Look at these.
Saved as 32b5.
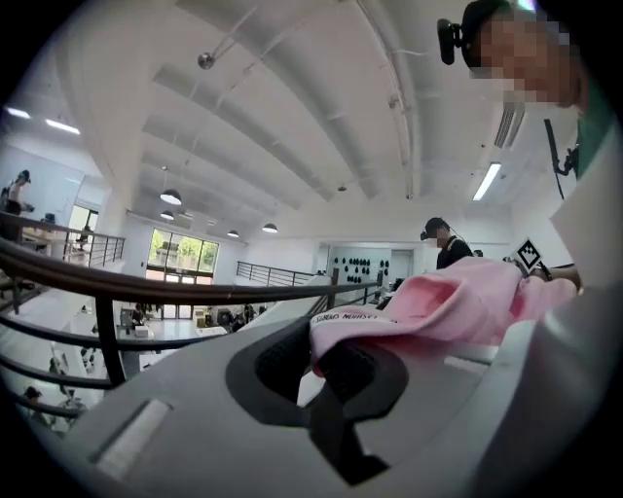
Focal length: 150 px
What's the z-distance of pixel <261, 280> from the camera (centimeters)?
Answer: The depth of pixel <261, 280> is 607 cm.
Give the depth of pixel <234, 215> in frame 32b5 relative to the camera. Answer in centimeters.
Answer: Relative to the camera, pixel <234, 215> in frame 32b5 sits at a depth of 611 cm.
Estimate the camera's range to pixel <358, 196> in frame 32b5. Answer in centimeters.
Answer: From the lens, pixel <358, 196> in frame 32b5 is about 467 cm away.
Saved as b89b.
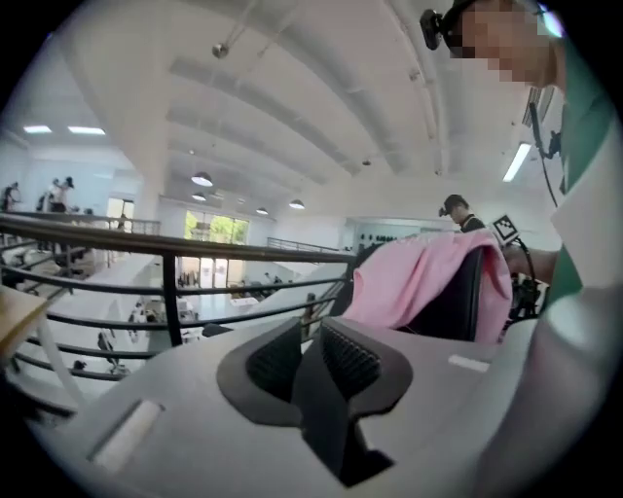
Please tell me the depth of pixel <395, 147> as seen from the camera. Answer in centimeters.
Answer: The depth of pixel <395, 147> is 292 cm.
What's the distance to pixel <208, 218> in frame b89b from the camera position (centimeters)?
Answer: The range from the camera to pixel <208, 218> in frame b89b is 591 cm.
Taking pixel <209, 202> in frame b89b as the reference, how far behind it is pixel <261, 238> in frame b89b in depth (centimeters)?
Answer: The extra depth of pixel <261, 238> in frame b89b over pixel <209, 202> in frame b89b is 144 cm.
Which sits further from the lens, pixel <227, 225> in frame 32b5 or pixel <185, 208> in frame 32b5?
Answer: In terms of distance to the camera, between pixel <185, 208> in frame 32b5 and pixel <227, 225> in frame 32b5 the larger belongs to pixel <227, 225> in frame 32b5.
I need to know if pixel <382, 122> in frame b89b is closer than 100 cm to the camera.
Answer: no
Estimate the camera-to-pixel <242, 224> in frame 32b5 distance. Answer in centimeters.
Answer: Pixel <242, 224> in frame 32b5 lies at roughly 671 cm from the camera.
